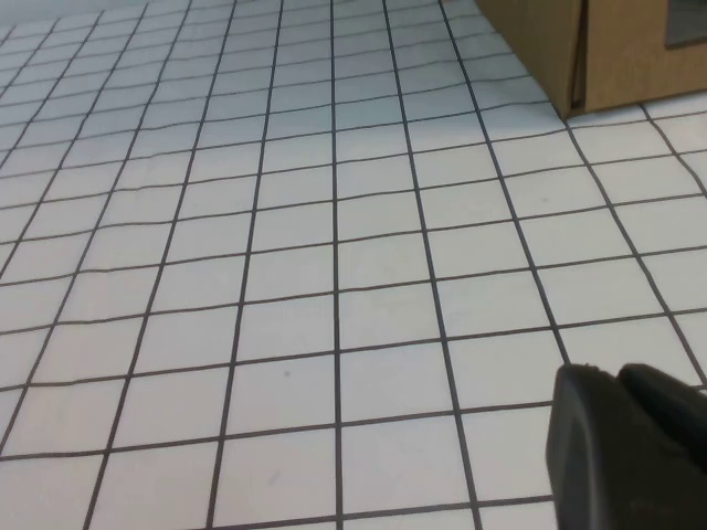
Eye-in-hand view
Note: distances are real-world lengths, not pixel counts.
How far is it from point (54,425) over to point (252,465)?

99 millimeters.

Q: distance between point (491,293) and point (12,180)?

355 millimeters.

Next, the distance between point (619,140) and point (132,446).

307 millimeters.

Work out how far point (132,446) is from the camera's viewpoint.

284 millimeters.

What's the camera's distance to point (619,140)?

391 millimeters.

Which is further into the scene, point (668,22) or point (491,293)?

Point (668,22).

What's the camera's distance to point (252,465)?

267 millimeters.

Compare the depth of point (54,425) and point (12,180); which is closer to the camera?

Point (54,425).

